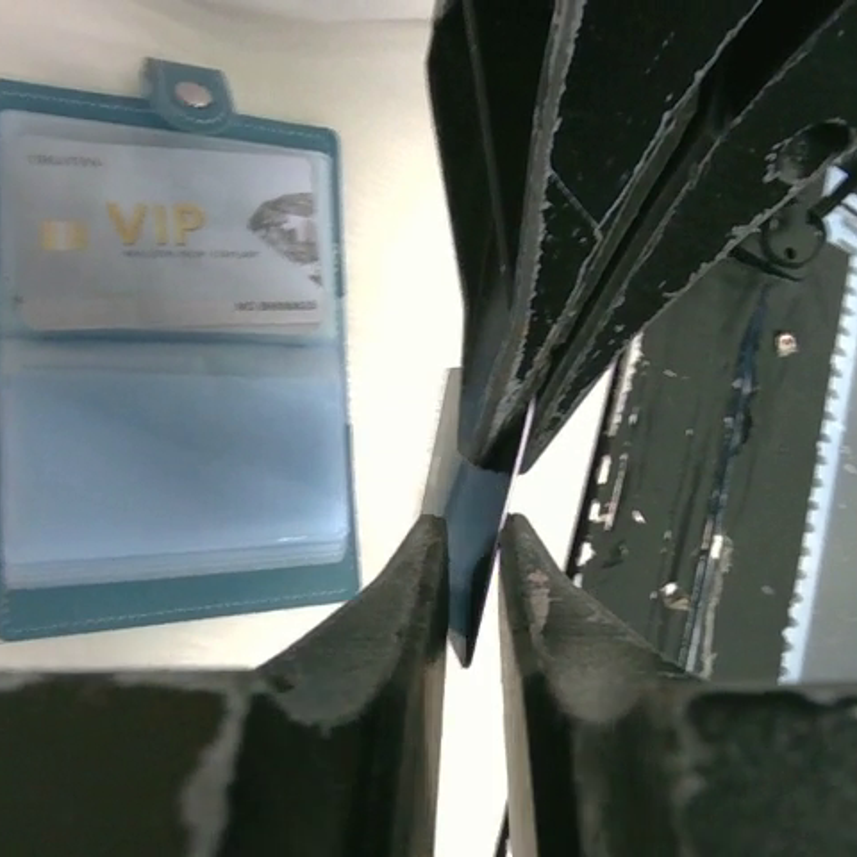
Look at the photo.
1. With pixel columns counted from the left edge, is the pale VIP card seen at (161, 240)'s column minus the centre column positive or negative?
negative
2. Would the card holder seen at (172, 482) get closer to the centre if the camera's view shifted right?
no
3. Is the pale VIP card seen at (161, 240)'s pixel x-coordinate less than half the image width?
yes
